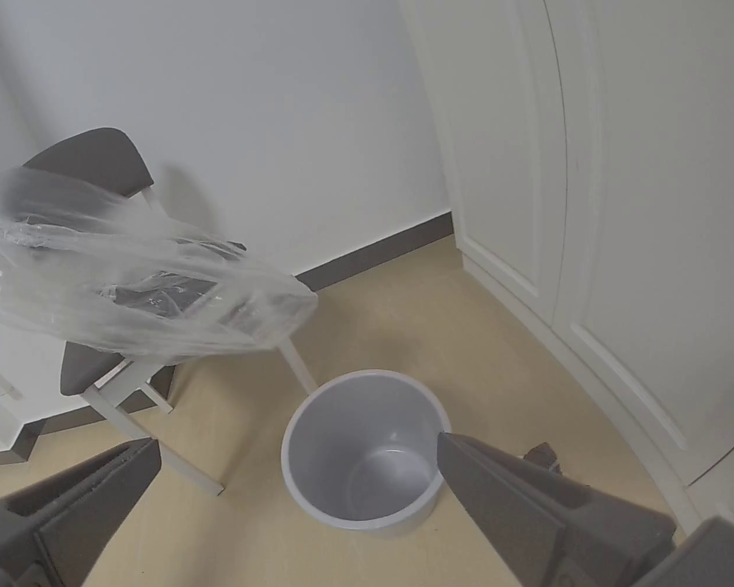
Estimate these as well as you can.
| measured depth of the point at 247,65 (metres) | 0.649 |
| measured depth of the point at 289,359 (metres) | 0.654 |
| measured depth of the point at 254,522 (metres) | 0.504 |
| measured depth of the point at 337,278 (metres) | 1.092 |
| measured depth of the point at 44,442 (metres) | 0.716 |
